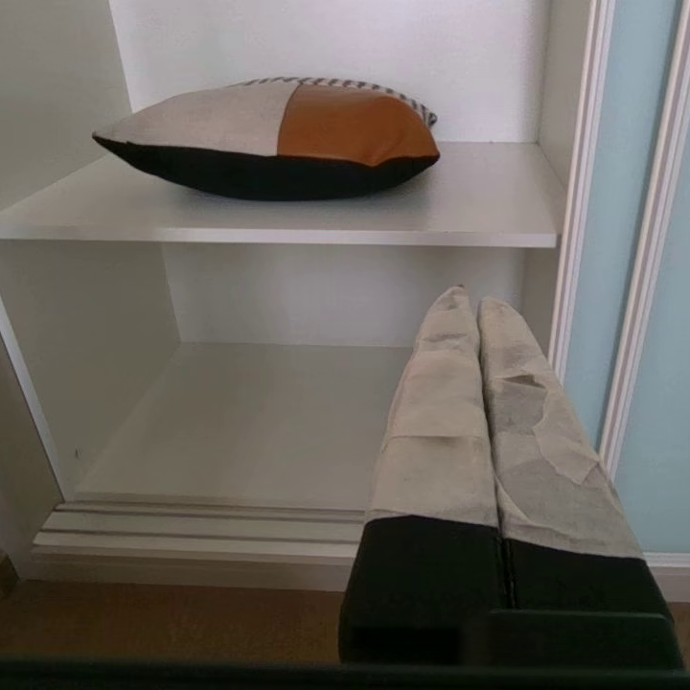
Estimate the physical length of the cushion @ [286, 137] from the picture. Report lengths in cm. 38.6
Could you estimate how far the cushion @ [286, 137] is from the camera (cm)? 72.7
